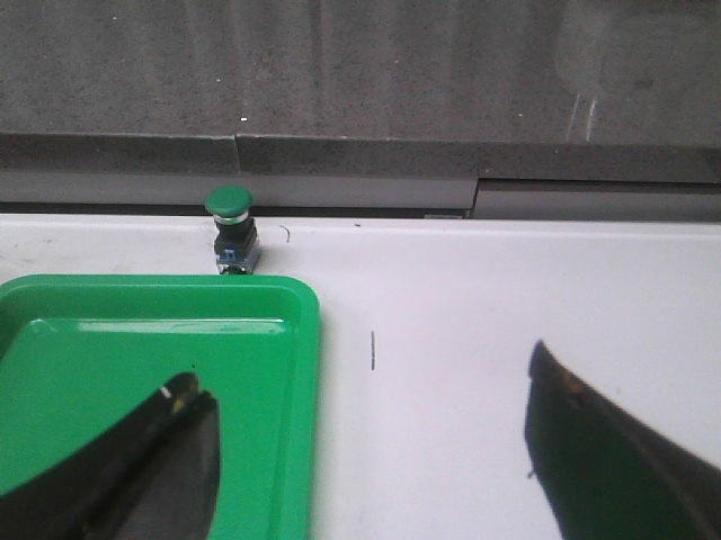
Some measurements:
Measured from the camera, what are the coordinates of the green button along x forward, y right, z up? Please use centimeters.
(45.8, -10.5, 4.6)
